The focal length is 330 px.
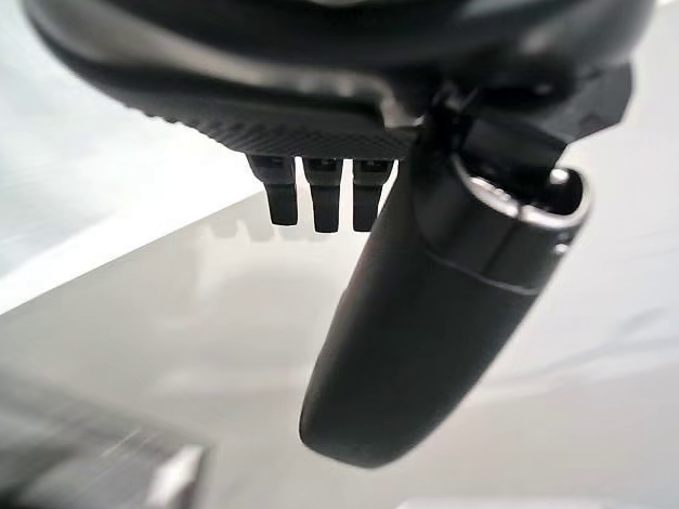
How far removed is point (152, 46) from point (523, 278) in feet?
0.24

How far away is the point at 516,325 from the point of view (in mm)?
72

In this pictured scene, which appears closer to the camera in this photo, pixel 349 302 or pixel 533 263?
pixel 533 263

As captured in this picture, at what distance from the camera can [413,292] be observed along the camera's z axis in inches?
2.76

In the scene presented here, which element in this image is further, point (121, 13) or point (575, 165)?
point (575, 165)

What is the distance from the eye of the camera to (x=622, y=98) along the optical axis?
0.07 m

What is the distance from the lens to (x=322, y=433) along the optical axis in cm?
10.9

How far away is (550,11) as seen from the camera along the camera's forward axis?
0.148 ft

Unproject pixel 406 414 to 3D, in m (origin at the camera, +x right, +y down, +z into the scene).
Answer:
(0.019, 0.045, 0.090)

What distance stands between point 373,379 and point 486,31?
7.8 cm

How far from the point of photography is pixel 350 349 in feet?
0.28

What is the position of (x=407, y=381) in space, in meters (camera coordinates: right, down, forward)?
(0.018, 0.033, 0.083)

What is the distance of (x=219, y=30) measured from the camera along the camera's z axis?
0.164ft

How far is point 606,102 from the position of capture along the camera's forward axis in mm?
63

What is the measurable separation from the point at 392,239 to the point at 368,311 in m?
0.02

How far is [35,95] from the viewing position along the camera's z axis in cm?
27.3

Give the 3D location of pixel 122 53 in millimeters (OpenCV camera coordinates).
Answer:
(-34, -31, 54)

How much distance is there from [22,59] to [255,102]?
326 millimetres

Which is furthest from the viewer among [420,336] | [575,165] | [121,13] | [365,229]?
[575,165]

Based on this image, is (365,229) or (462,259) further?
(365,229)

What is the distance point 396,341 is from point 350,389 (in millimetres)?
25

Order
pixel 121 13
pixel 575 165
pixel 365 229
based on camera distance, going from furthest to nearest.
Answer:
1. pixel 575 165
2. pixel 365 229
3. pixel 121 13

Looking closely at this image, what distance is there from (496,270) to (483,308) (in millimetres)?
10
